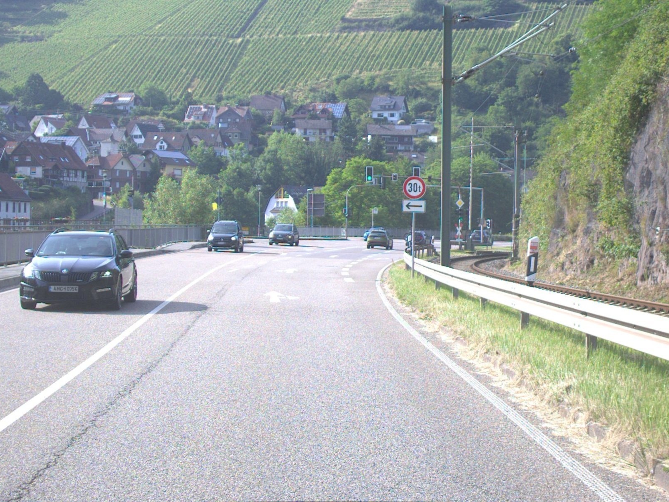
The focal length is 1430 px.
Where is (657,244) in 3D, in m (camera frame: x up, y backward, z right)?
(0.18, -42.05, 9.47)

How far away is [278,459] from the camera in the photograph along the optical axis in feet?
31.3

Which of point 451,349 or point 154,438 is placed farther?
point 451,349

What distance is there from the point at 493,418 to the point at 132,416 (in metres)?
2.94

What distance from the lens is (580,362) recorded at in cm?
1296

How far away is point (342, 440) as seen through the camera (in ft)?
34.1

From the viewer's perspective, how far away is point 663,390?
1124 cm

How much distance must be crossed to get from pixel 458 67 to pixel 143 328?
19.3 m

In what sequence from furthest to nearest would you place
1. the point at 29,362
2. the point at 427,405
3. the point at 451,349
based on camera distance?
the point at 451,349 > the point at 29,362 > the point at 427,405

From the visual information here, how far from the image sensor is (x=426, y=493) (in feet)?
27.5

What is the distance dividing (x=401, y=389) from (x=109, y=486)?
5.45 metres

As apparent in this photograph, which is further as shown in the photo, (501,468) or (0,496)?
(501,468)

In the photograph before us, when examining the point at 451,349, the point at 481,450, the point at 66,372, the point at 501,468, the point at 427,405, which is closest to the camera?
the point at 501,468

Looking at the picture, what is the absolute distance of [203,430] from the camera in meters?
10.8

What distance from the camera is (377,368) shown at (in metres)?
15.7

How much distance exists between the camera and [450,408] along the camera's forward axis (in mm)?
12377

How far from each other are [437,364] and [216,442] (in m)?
6.24

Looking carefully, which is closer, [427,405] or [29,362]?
[427,405]

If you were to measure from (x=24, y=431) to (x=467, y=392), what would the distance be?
4544 mm

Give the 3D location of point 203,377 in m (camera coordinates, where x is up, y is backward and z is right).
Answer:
(-1.29, -14.71, -1.35)

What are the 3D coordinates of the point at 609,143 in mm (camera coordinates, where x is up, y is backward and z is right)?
(3964, -53187, 10206)

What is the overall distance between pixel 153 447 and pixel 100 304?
17.7 meters

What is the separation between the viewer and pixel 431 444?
1032 cm
